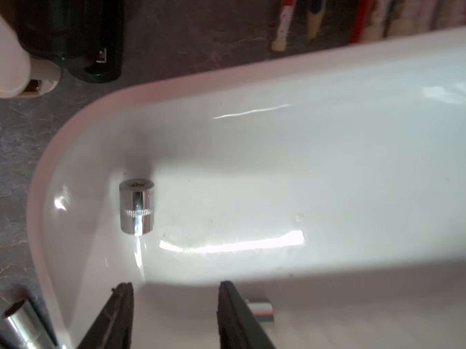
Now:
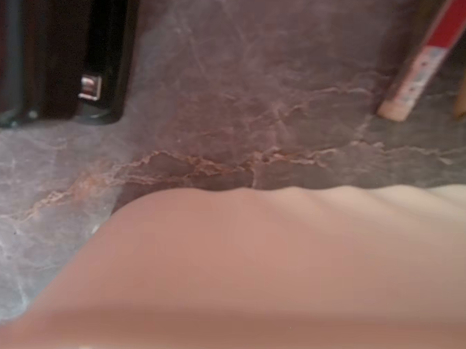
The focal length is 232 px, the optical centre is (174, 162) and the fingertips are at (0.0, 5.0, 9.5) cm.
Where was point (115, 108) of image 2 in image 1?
[116, 68]
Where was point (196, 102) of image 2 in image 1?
[164, 59]
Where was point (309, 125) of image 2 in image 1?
[235, 64]
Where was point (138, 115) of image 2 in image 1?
[130, 72]
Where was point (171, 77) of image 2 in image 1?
[148, 45]
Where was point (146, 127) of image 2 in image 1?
[136, 80]
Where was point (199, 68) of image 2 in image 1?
[164, 38]
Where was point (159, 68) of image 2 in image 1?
[140, 41]
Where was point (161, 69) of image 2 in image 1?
[141, 41]
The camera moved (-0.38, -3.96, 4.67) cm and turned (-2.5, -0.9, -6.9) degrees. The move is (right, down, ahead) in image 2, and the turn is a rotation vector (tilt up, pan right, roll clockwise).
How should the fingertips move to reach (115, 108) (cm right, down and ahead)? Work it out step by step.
Match in image 1: (116, 68)
Lens distortion: small, but non-square pixels can throw off triangulation
Depth by eye ≈ 7.5 cm
Right of the camera = (x - centre x) × depth / focal length = (115 - 174) × 7.5 / 232 = -1.9 cm
Down from the camera = (y - centre y) × depth / focal length = (108 - 162) × 7.5 / 232 = -1.7 cm
From the fingertips = (right, down, depth) - fingertips = (-1.9, -1.7, 7.5) - (0.0, 5.0, 9.5) = (-1.9, -6.7, -2.0) cm
Is that point where the fingertips would close? no
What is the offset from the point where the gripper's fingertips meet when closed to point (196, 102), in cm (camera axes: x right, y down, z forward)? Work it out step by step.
Match in image 1: (164, 59)
Lens distortion: small, but non-square pixels can throw off triangulation
Depth by eye ≈ 7.8 cm
Right of the camera = (x - centre x) × depth / focal length = (196 - 174) × 7.8 / 232 = 0.7 cm
Down from the camera = (y - centre y) × depth / focal length = (102 - 162) × 7.8 / 232 = -2.0 cm
From the fingertips = (right, down, depth) - fingertips = (0.7, -2.0, 7.8) - (0.0, 5.0, 9.5) = (0.7, -7.0, -1.7) cm
Is that point where the fingertips would close? no
